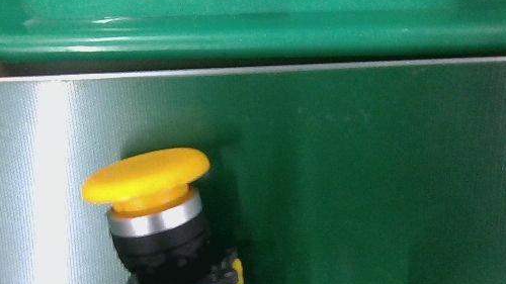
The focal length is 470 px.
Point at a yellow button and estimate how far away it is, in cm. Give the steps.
Pixel: (145, 184)
Edge pixels: (86, 200), (208, 167)
Apparent size = √((208 - 86)² + (200 - 167)²) = 126 px
Actual size ≈ 3.6 cm
Distance = focal length · actual size / apparent size = 470 · 3.6 / 126 = 13.4 cm
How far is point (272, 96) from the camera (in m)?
0.151
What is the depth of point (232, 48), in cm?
19.0
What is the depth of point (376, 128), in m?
0.150
